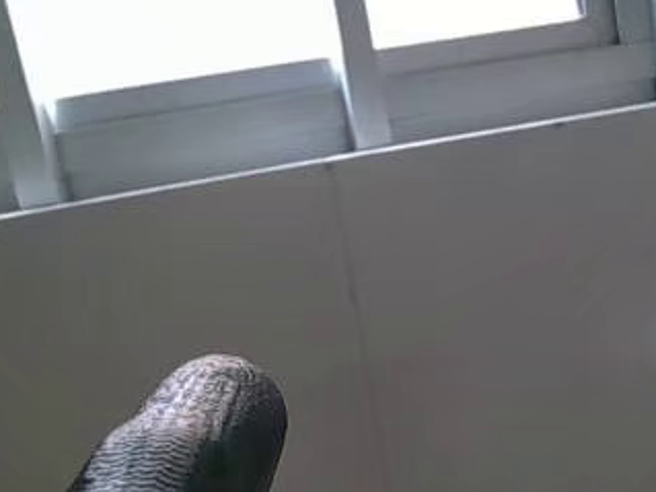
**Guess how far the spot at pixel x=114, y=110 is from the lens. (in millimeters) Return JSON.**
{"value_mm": 466}

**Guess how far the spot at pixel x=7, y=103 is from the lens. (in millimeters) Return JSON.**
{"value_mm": 444}

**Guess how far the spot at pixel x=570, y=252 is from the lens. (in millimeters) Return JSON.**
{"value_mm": 407}

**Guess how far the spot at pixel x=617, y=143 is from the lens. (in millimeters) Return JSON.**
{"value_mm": 406}

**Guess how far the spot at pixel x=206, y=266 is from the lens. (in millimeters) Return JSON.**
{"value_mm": 386}

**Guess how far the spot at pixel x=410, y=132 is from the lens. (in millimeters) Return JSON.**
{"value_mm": 484}

